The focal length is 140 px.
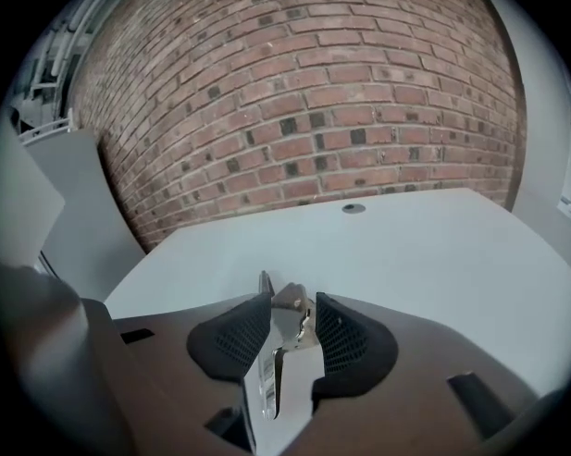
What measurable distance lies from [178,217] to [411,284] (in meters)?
0.762

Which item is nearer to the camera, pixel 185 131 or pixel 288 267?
pixel 288 267

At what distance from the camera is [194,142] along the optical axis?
1.196ft

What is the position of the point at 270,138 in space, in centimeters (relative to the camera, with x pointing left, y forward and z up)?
(4.2, 33.8, 24.2)

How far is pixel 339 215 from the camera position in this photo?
1.046 ft

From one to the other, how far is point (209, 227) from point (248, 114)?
383 mm

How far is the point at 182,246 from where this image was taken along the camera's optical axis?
396 millimetres

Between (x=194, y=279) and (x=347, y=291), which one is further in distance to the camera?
(x=194, y=279)

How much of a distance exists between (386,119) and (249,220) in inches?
19.05

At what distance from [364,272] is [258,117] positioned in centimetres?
42.3

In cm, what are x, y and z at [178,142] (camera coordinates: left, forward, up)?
(36.7, 36.8, 28.6)

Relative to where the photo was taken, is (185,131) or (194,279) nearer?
(194,279)

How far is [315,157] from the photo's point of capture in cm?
35.0

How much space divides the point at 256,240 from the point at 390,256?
0.260m

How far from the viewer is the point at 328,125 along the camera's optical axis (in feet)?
0.981

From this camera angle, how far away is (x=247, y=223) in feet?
1.345

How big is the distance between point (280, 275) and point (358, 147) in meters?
0.365

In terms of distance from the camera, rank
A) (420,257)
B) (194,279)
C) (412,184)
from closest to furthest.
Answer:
1. (420,257)
2. (194,279)
3. (412,184)

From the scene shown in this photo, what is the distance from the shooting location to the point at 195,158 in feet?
1.288

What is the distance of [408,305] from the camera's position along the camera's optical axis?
4.43 inches

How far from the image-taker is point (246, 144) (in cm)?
35.5

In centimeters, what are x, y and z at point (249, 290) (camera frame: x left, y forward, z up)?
(5.5, 19.8, -9.4)

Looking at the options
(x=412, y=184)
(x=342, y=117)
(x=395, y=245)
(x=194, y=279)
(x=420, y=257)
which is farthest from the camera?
(x=412, y=184)
